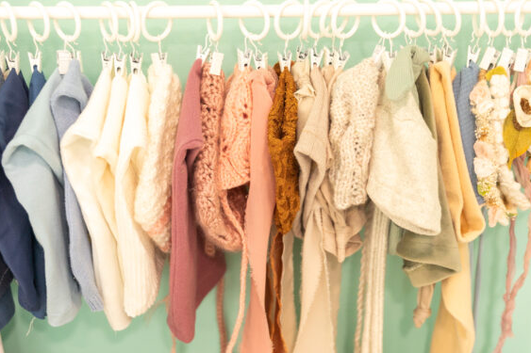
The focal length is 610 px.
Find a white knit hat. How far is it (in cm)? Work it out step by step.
Position in the image: (353, 132)
Opposite edges: (344, 208), (364, 60)
Size in pixels = √((364 − 344)² + (208 − 60)²) = 149 px
Actual size ≈ 16.3 cm
Distance = focal length × actual size / size in pixels = 610 × 16.3 / 149 = 66.7 cm
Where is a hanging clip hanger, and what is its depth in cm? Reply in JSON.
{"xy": [523, 33], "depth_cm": 70.9}
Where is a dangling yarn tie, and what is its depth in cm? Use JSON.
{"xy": [510, 276], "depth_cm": 79.5}
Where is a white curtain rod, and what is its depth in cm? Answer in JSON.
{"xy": [361, 8], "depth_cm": 66.9}
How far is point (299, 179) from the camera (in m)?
0.685
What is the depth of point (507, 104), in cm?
68.5
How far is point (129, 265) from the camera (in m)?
0.705
